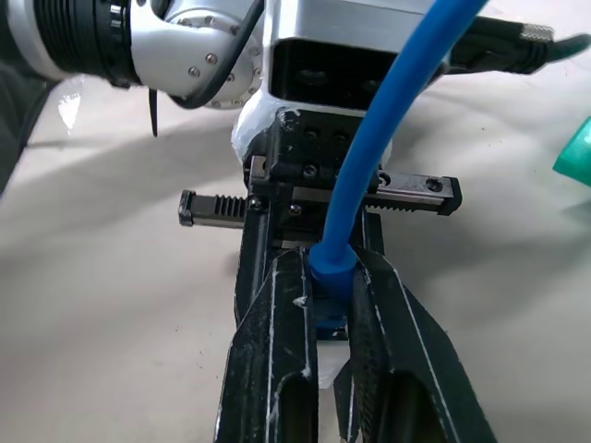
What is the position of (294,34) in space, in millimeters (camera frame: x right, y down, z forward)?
(1, -46, 90)

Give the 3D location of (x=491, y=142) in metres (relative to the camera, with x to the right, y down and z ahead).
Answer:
(0.105, -0.042, 0.190)

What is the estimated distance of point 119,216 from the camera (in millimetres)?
212

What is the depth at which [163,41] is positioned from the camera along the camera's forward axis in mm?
169

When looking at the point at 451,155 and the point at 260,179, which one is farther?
the point at 451,155

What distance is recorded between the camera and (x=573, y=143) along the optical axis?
0.155 metres

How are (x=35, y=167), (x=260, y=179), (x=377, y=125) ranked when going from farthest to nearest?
(x=35, y=167), (x=260, y=179), (x=377, y=125)

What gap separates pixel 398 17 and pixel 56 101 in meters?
0.346

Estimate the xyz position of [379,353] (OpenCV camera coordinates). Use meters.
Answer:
(0.015, 0.022, 0.060)

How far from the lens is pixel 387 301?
0.069 m

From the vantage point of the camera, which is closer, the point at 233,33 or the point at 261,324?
the point at 261,324

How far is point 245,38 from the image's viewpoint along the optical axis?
0.534 ft

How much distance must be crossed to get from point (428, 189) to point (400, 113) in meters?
0.076

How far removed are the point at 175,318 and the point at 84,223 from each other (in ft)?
0.325

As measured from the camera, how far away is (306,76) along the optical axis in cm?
10.3

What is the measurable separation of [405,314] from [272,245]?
0.219ft

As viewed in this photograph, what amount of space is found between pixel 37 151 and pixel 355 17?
11.48 inches

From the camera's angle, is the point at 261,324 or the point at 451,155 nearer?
the point at 261,324

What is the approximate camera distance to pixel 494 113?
203 millimetres

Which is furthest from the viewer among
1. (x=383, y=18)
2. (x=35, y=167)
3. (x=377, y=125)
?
(x=35, y=167)

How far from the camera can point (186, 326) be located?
0.521 feet

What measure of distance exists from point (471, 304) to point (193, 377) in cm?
11.3

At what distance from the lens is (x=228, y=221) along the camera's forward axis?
14.7 centimetres
